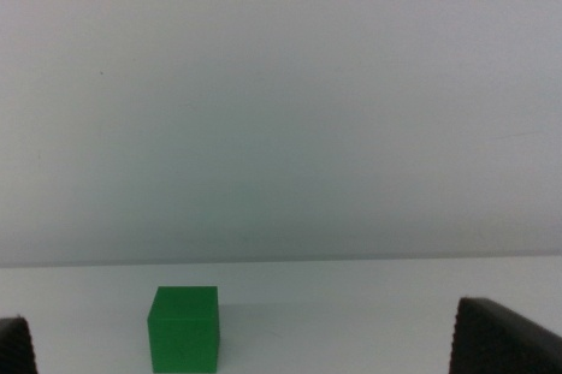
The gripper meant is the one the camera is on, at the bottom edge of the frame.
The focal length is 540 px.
My fingers vs the green cube @ (x=187, y=330): how far apart, left to right?
Answer: To line the gripper up with the green cube @ (x=187, y=330), it needs to move 35 millimetres to the left.
How much approach distance remains between the fingertips and the green cube @ (x=187, y=330)?
Answer: The fingertips would draw level with the green cube @ (x=187, y=330) after a forward move of 259 millimetres.
